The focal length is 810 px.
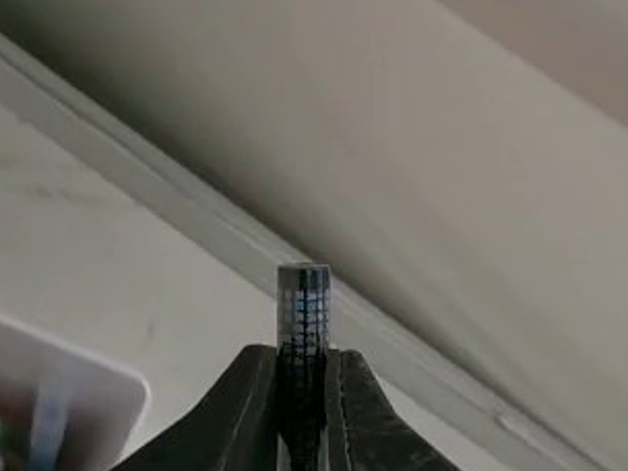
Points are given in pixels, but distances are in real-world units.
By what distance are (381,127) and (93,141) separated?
0.575 ft

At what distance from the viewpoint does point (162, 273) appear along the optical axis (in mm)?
462

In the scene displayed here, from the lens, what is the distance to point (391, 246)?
1.646 feet

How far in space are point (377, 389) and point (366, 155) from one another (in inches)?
13.64

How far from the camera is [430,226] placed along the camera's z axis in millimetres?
471

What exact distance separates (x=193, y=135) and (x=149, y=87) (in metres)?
0.040

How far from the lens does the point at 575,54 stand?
36.0cm

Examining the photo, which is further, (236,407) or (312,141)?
(312,141)

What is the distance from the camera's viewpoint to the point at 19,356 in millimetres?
287

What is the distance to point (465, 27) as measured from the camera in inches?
14.52

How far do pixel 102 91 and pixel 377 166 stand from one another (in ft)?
0.688

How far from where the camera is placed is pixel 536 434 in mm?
552

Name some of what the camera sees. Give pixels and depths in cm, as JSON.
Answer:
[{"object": "thin pen", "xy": [304, 310], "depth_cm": 14.5}]

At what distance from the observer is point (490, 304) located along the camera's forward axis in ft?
1.622

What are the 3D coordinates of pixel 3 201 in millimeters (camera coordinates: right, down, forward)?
(-166, -18, 437)

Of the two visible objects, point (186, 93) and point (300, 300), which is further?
point (186, 93)

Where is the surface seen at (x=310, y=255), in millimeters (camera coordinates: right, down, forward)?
(-2, 14, 553)

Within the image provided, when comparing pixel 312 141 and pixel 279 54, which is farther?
pixel 312 141
